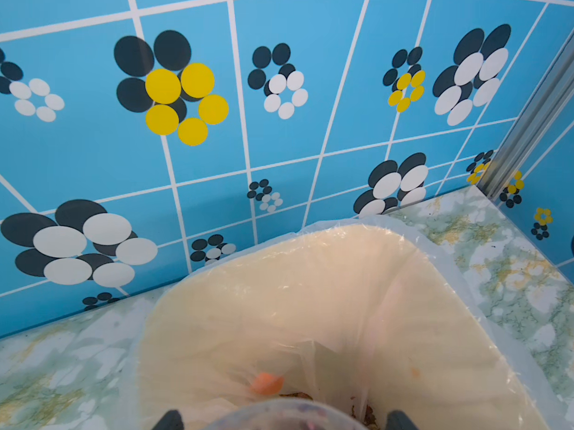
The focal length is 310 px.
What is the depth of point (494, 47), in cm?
42.0
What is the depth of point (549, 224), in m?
0.590
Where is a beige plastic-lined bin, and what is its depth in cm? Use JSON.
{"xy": [336, 309], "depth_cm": 29.0}
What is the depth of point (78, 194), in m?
0.365
